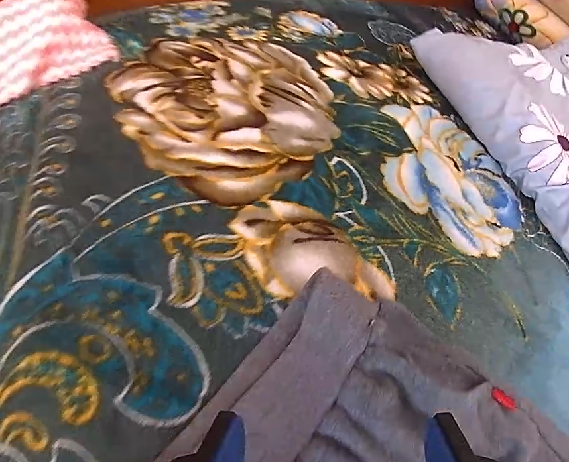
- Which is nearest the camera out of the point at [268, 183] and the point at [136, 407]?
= point at [136, 407]
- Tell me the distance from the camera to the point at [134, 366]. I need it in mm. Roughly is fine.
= 200
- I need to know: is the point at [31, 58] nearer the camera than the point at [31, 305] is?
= No.
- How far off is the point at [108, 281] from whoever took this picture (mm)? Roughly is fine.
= 221
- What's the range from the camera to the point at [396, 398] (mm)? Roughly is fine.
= 218
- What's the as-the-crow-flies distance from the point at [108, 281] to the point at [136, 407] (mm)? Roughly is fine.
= 74
